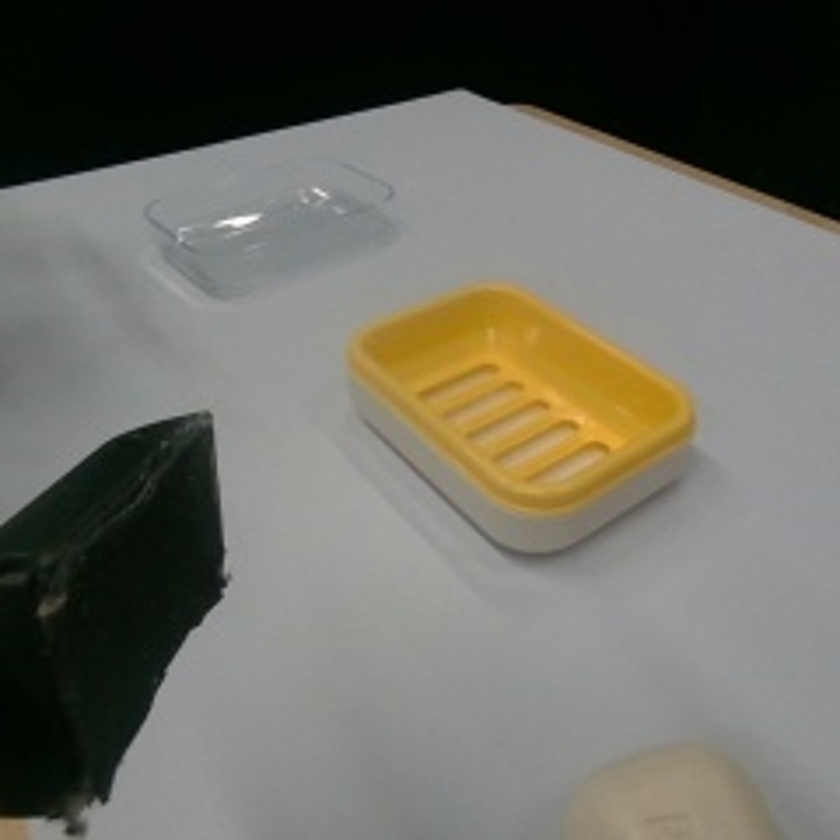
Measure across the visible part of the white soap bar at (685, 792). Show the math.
Actual size ≈ 4.4 cm
Endpoints: (575, 792), (757, 792)
Size in the image = 757 - 575 = 182 px
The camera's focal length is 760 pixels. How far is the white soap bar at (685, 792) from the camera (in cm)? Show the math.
Distance from the camera = focal length * actual size / size in the image = 760 * 4.4 / 182 = 18.4 cm
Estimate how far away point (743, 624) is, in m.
0.252
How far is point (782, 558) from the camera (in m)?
0.275
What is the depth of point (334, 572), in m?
0.270
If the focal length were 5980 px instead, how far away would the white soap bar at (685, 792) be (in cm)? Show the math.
Distance from the camera = focal length * actual size / size in the image = 5980 * 4.4 / 182 = 144.6 cm
